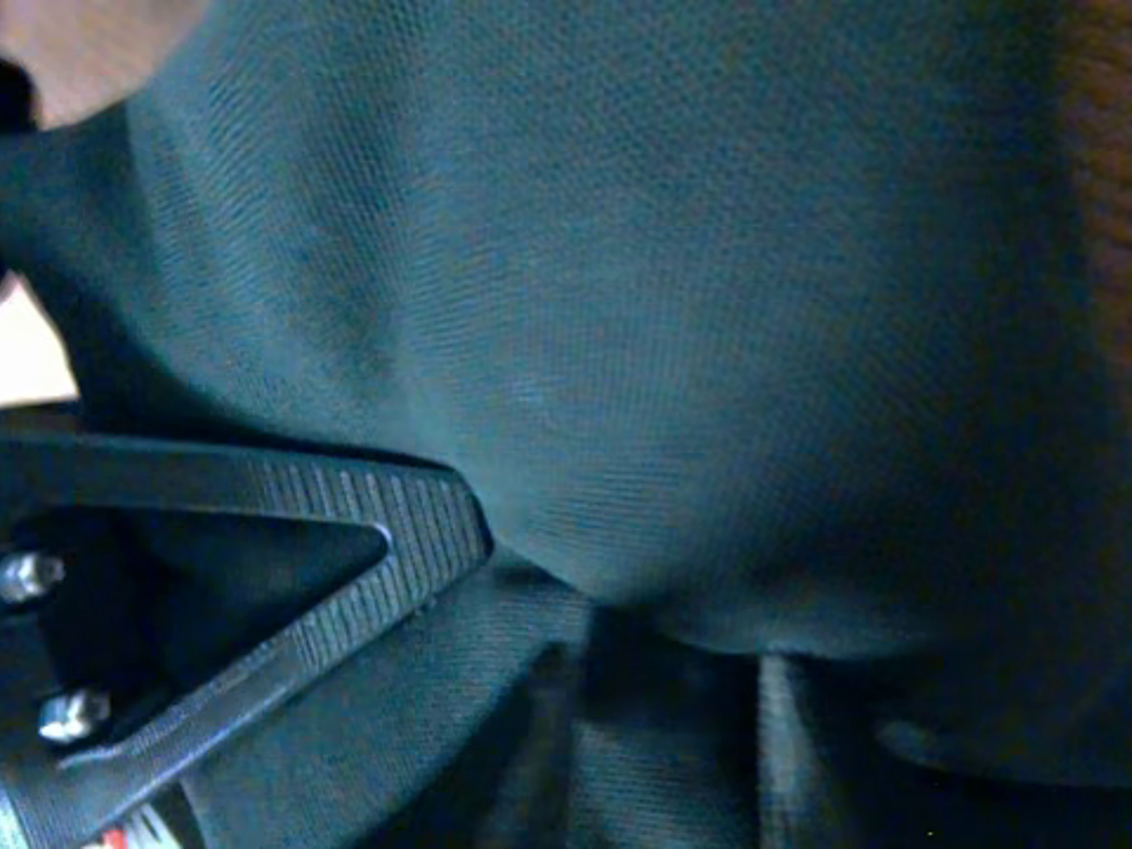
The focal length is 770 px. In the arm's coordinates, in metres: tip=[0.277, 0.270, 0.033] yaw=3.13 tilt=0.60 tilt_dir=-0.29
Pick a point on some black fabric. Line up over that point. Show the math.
Black fabric: at (623, 255)
Spot straight below the gripper: (671, 700)
Gap right in the picture: about -0.005 m
Gap up in the picture: about 0.054 m
Picture right, in the arm's axes = (cos(yaw), sin(yaw)) = (cos(3.13), sin(3.13)) = (-1.000, 0.012)
Picture up, in the arm's axes = (-sin(yaw), cos(yaw)) = (-0.012, -1.000)
Move = gap right * picture right + gap up * picture up = -0.005 * (-1.000, 0.012) + 0.054 * (-0.012, -1.000) = (0.004, -0.054) m
Goal = tip + move = (0.277, 0.270) + (0.004, -0.054) = (0.281, 0.216) m
Distance to move = sqrt(0.004^2 + (-0.054)^2) = 0.054 m
Lined up to begin with (within 0.02 m)? 0.054 >= 0.02, so no
